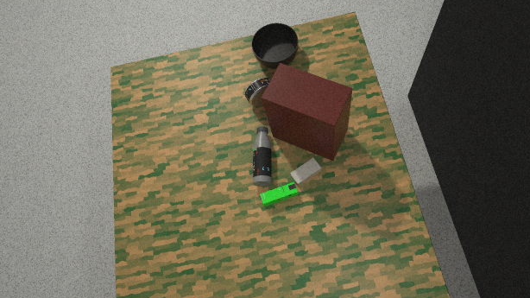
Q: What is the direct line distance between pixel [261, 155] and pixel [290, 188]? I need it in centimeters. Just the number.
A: 11.1
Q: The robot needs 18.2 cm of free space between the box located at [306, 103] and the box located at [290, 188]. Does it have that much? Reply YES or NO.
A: NO.
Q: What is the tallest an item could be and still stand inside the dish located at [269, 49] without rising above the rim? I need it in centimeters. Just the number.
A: 5.3
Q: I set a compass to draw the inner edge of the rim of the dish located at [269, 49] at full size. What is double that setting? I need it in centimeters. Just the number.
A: 13.0
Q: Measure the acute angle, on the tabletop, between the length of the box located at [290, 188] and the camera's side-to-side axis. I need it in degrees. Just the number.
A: 18
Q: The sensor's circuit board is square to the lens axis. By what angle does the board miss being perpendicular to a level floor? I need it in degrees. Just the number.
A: 67
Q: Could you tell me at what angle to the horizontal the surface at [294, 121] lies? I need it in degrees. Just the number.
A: 90
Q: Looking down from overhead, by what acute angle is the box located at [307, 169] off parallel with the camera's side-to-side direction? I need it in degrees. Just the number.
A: 33
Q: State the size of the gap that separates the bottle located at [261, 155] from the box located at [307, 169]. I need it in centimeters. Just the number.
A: 4.7
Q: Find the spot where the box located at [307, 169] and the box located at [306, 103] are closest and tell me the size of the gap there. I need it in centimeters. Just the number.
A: 1.8
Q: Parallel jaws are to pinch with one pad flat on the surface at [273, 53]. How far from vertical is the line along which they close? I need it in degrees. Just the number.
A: 0
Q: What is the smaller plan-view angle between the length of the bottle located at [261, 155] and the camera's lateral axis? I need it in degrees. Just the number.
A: 90
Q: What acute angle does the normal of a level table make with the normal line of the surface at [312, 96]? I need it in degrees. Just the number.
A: 0
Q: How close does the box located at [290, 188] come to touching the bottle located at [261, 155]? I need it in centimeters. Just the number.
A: 1.7
